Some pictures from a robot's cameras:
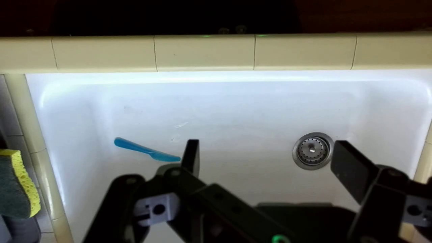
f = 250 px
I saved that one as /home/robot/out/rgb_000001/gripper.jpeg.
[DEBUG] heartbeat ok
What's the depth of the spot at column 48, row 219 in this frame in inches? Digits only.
19.8

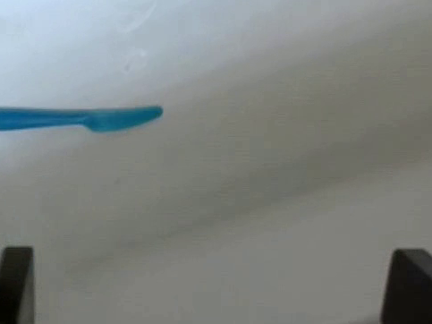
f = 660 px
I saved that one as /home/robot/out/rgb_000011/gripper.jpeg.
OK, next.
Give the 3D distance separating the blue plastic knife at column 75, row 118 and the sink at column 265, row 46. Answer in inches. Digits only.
7.8

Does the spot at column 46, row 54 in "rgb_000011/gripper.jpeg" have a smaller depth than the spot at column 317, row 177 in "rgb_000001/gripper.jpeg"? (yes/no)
Yes.

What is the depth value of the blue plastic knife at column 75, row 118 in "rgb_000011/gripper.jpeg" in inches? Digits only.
25.3

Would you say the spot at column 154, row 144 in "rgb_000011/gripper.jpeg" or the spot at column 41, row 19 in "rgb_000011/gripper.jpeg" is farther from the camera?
spot at column 154, row 144 in "rgb_000011/gripper.jpeg"

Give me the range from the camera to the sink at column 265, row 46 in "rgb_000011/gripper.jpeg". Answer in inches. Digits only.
26.4

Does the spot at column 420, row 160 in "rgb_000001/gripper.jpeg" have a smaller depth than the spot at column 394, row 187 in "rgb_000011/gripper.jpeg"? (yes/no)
Yes.

